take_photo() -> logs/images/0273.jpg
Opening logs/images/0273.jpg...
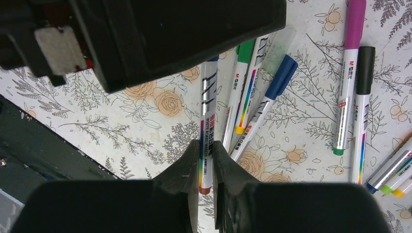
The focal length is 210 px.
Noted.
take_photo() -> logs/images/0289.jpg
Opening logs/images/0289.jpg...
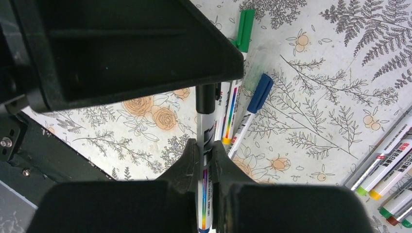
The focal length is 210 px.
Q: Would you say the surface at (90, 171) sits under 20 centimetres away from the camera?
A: no
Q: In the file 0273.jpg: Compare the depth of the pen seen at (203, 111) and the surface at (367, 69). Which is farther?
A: the surface at (367, 69)
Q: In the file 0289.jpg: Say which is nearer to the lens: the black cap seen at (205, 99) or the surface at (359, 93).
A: the black cap seen at (205, 99)
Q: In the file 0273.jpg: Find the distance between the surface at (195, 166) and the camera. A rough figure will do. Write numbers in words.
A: nine centimetres
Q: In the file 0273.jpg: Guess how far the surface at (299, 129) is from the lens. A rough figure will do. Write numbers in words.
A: twenty-one centimetres
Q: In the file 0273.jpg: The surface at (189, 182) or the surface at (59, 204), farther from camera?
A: the surface at (189, 182)
